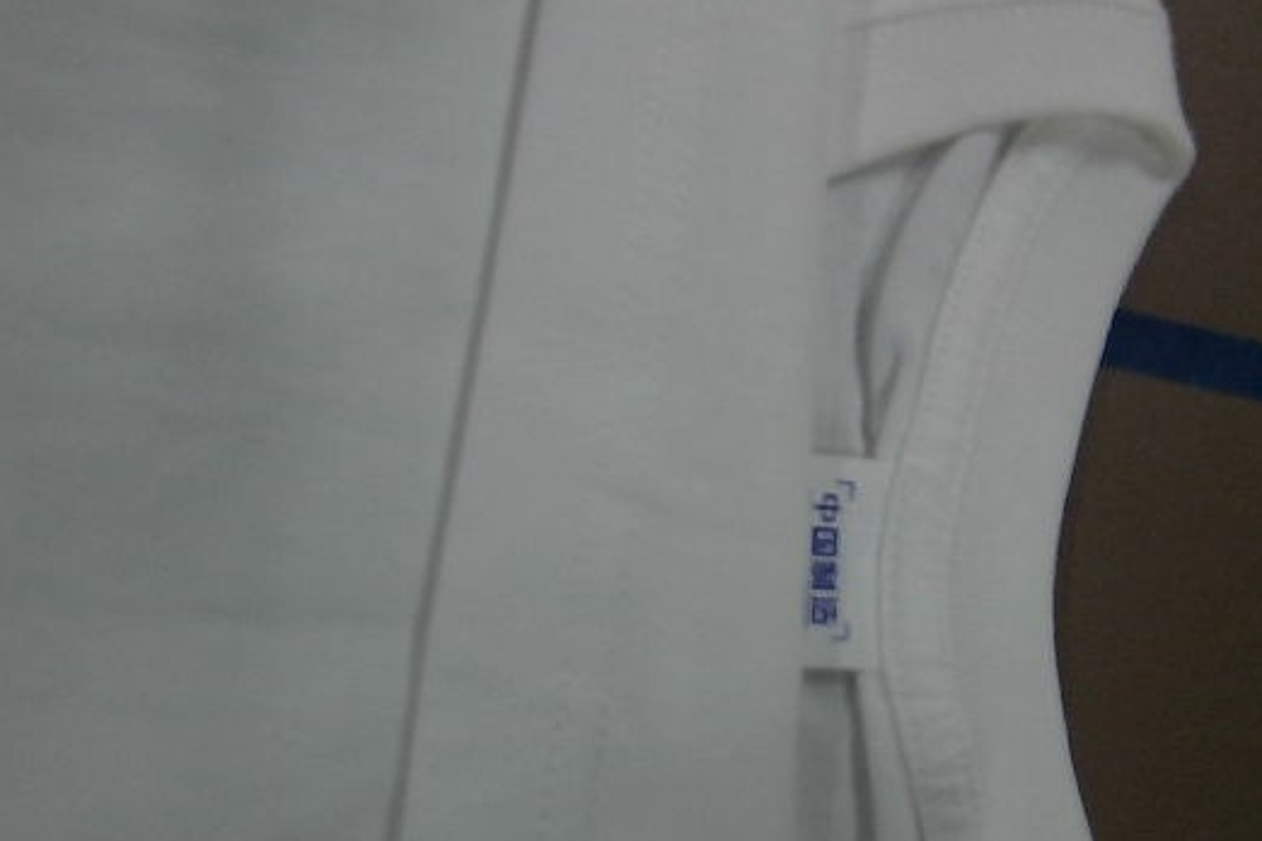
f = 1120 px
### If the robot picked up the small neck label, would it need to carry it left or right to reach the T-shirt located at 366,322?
left

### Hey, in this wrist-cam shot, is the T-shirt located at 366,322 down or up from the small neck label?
up

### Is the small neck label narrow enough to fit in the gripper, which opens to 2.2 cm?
yep

